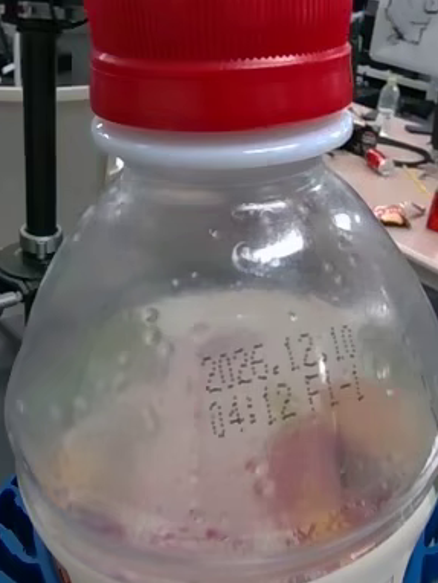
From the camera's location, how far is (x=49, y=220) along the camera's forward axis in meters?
0.638

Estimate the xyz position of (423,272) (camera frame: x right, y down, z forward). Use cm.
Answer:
(44.8, -4.2, 129.6)

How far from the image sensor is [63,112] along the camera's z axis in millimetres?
1550

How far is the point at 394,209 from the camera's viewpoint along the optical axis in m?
1.460

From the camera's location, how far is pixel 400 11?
5808 mm

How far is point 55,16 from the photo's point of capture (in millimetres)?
515

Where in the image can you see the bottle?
(235, 376)

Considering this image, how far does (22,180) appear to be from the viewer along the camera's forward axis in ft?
5.272

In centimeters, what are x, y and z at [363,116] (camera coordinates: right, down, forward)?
(56.2, -67.7, 226.4)

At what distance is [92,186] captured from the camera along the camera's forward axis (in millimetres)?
1764

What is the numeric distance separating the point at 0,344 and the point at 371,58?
543.8 cm

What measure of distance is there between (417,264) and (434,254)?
2.13 inches

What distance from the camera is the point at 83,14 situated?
1.683 ft
